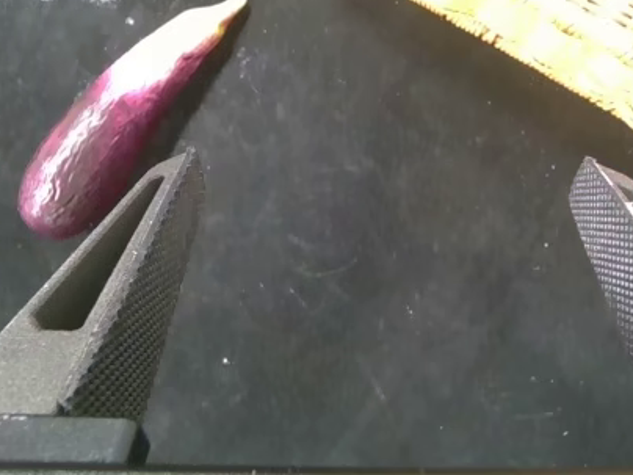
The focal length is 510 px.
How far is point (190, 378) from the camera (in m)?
0.286
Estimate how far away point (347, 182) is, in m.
0.280
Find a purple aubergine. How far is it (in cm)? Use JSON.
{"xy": [79, 174], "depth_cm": 27.2}
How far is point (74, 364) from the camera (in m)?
0.074
